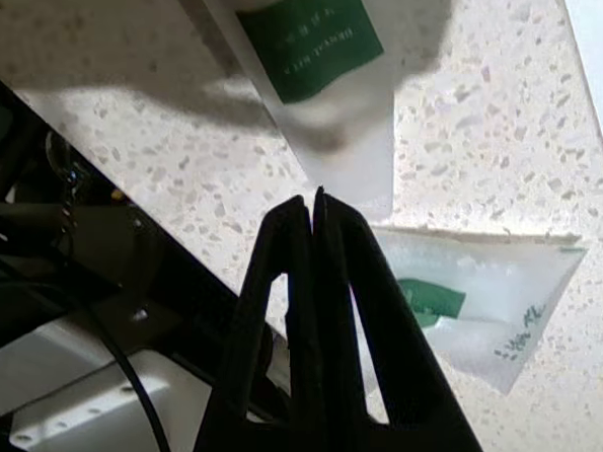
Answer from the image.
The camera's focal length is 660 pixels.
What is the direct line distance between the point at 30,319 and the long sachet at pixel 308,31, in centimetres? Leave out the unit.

25.2

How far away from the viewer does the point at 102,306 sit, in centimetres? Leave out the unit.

38.4

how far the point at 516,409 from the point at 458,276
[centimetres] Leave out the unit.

13.9

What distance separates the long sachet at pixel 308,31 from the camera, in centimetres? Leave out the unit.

15.4

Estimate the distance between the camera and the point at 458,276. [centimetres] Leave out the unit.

22.2

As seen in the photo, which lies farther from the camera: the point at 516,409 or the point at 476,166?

point at 516,409

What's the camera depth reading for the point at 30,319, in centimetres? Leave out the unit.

33.8

